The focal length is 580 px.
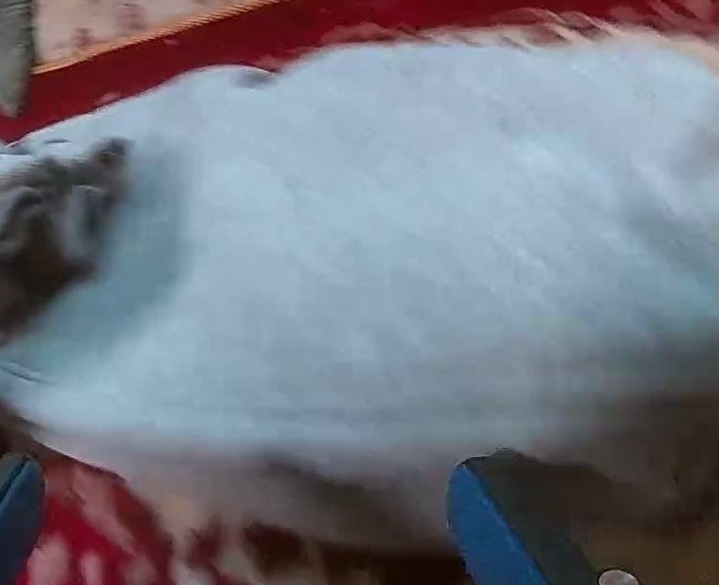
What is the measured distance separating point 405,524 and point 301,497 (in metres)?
0.034

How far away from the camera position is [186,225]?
0.246 m

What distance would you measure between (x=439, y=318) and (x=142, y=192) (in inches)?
7.79

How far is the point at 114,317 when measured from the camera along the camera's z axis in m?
0.244

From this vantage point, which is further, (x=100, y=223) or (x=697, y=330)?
(x=100, y=223)

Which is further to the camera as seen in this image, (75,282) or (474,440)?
(75,282)

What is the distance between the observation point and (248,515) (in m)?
0.194

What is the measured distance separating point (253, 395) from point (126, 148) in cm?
20.6

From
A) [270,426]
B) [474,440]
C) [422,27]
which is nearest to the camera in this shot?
[474,440]

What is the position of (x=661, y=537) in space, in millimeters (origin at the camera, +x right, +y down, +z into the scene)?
(97, 73, 152)

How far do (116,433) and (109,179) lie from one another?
16.5 centimetres

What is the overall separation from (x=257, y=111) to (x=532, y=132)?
137mm

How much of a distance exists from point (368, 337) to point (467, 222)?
0.150 ft

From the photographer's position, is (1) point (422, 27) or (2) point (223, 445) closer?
(2) point (223, 445)

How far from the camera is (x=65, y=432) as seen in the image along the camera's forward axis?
0.717ft

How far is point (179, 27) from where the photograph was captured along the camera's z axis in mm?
493

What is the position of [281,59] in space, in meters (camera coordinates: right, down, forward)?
(-0.056, -0.183, 0.429)

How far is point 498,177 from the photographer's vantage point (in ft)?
0.595

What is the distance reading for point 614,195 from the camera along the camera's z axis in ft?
0.497

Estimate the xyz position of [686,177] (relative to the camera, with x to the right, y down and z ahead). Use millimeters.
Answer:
(91, -31, 139)

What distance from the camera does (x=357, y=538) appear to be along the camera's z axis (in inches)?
6.94

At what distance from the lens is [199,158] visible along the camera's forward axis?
267mm

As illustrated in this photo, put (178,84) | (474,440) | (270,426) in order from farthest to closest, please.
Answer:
(178,84) > (270,426) > (474,440)
